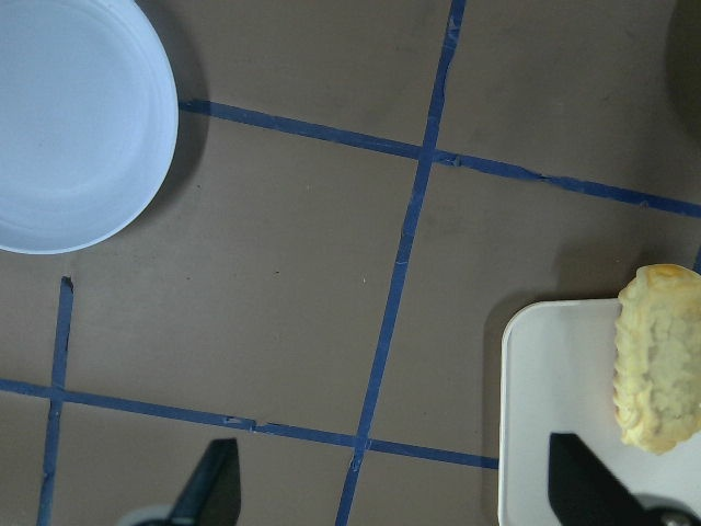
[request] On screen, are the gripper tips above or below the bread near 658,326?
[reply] In the camera image, the gripper tips are below the bread near 658,326.
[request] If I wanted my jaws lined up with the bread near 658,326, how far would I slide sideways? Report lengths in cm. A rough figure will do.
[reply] Roughly 20 centimetres to the right.
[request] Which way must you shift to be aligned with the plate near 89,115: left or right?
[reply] I'm going with left.
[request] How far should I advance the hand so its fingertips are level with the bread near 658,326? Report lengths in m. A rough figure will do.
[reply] 0.20 metres along the approach axis.
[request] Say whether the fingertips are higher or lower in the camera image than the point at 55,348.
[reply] The fingertips are lower in the camera image.
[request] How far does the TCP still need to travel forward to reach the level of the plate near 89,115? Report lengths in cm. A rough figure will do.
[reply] 22 centimetres from the fingertips.
